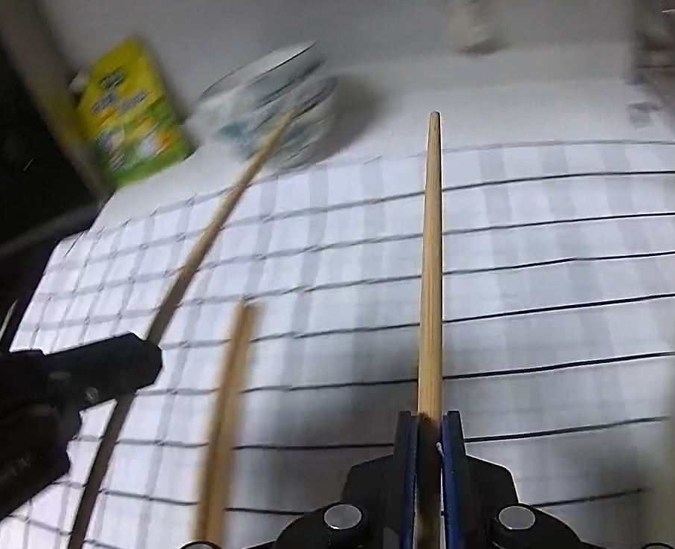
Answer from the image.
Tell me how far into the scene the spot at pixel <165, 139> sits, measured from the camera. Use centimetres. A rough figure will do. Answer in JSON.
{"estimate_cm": 52}

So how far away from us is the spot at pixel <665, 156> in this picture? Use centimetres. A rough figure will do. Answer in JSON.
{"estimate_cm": 26}

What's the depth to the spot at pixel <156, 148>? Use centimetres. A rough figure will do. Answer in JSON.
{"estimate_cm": 53}

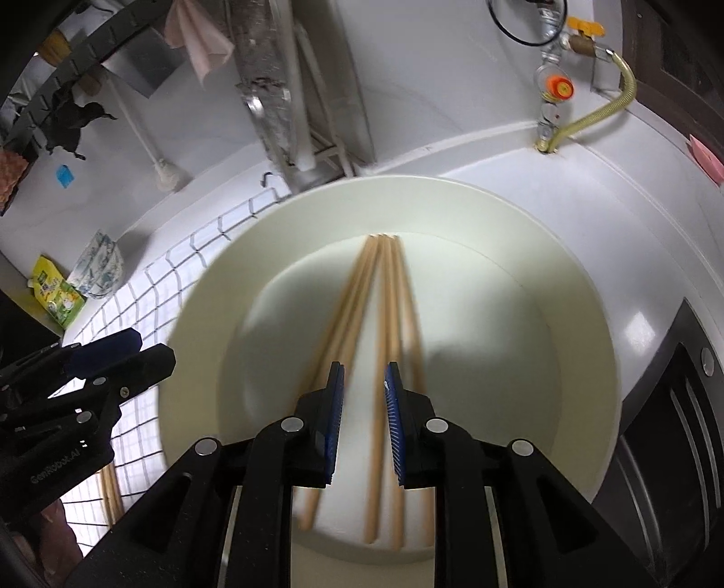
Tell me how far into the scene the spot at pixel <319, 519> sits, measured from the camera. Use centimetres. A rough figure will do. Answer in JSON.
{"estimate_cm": 14}

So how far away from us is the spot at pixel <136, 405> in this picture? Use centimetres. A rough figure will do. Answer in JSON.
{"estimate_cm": 23}

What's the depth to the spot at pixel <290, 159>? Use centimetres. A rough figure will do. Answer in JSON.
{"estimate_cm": 26}

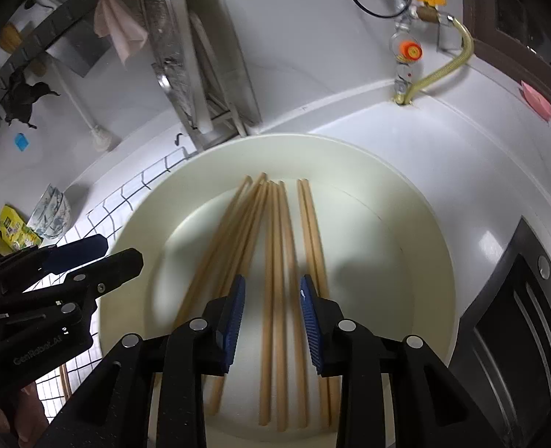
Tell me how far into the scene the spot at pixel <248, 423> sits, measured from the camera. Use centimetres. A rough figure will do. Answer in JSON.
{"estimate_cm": 12}

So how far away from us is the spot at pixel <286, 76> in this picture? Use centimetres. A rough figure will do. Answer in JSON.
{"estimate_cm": 26}

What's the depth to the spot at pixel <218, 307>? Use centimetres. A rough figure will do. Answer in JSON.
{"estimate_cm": 9}

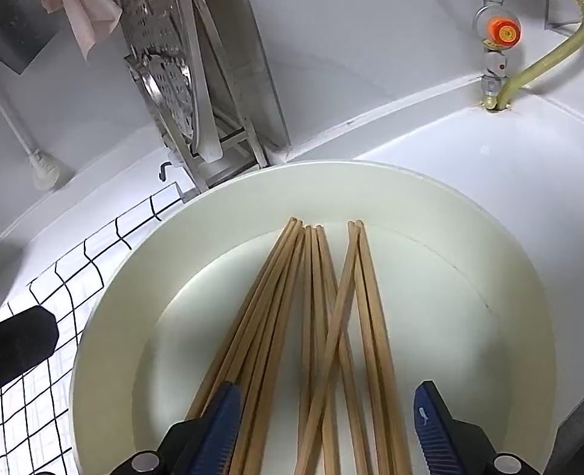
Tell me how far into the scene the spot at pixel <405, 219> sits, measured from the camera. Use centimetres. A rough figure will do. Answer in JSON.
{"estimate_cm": 27}

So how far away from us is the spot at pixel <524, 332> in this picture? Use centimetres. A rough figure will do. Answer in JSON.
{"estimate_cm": 17}

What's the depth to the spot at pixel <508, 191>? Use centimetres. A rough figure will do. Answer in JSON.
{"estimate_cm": 32}

